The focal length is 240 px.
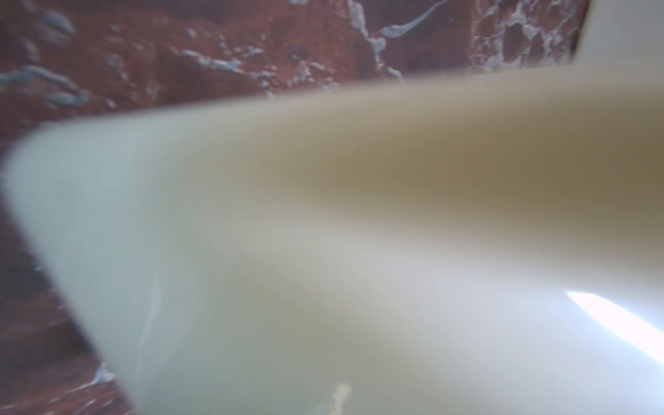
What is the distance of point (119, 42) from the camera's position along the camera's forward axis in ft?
0.22

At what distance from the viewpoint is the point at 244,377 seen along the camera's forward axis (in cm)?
8.8

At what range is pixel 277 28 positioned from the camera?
0.08m

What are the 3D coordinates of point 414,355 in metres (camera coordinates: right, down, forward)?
(0.034, 0.057, 0.101)

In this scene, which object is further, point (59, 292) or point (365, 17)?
point (365, 17)

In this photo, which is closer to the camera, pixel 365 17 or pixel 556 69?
pixel 365 17

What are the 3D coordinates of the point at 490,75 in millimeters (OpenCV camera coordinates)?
(98, -77, 151)

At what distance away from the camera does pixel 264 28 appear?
0.08m

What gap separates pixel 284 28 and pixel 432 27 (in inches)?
2.98

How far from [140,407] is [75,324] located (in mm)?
45

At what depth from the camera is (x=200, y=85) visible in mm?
78

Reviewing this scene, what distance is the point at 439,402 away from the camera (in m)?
0.08

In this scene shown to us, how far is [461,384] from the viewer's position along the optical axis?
6.9 cm

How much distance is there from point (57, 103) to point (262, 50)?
5.8 cm

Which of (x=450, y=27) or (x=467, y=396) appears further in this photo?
(x=450, y=27)

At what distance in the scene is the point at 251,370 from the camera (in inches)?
3.52

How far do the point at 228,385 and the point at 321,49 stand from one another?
113 millimetres

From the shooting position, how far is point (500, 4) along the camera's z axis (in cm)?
13.5

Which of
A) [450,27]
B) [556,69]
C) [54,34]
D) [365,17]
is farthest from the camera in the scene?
[556,69]

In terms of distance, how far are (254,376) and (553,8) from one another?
26.4 cm

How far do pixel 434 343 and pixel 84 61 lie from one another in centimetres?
14.7

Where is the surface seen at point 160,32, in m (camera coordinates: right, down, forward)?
(-0.049, -0.047, 0.069)

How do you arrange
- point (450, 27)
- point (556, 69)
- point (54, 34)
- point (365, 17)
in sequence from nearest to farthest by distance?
point (54, 34), point (365, 17), point (450, 27), point (556, 69)
